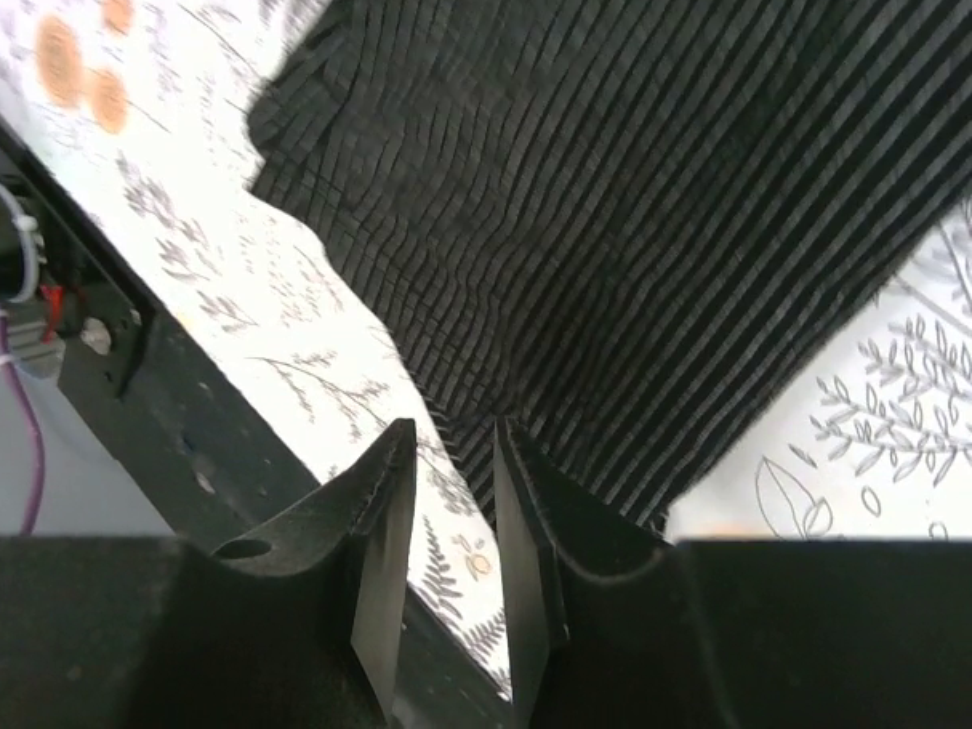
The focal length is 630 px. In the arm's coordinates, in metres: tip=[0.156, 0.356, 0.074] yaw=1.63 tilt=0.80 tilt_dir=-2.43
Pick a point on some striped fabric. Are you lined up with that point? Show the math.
Striped fabric: pixel (610, 185)
Going straight down, the gripper lands at: (546, 377)
Error right in the picture ≈ 0.017 m
Error up in the picture ≈ 0.056 m
Picture right, in the arm's axes = (cos(yaw), sin(yaw)) = (cos(1.63), sin(1.63)) = (-0.059, 0.998)
Picture up, in the arm's axes = (-sin(yaw), cos(yaw)) = (-0.998, -0.059)
Move = error right × picture right + error up × picture up = 0.017 × (-0.059, 0.998) + 0.056 × (-0.998, -0.059) = (-0.057, 0.014) m
New position = tip + move = (0.156, 0.356) + (-0.057, 0.014) = (0.099, 0.370) m
Distance to move = √((-0.057)² + 0.014²) = 0.059 m
Lined up (within 0.02 m)? 0.059 ≥ 0.02, so no
